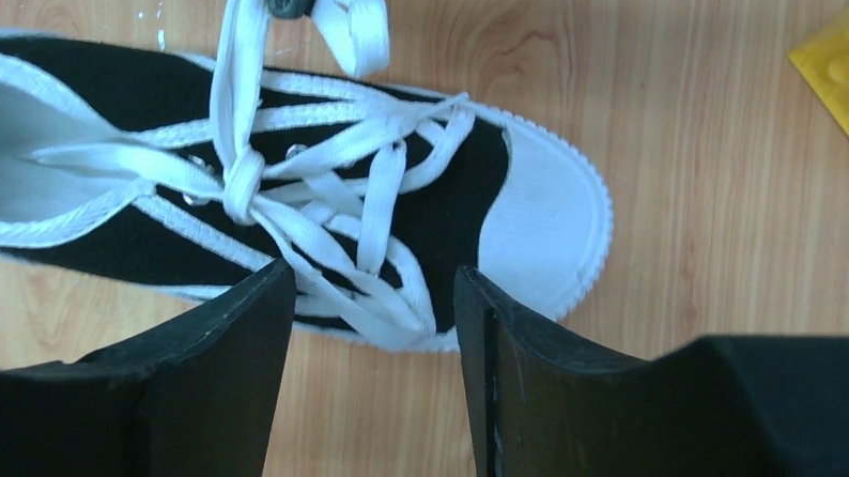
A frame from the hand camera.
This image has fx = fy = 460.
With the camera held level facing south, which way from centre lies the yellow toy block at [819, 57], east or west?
West.
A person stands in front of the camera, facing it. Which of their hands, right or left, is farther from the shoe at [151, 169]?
Left.
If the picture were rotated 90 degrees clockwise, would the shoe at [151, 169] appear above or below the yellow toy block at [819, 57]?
Above.
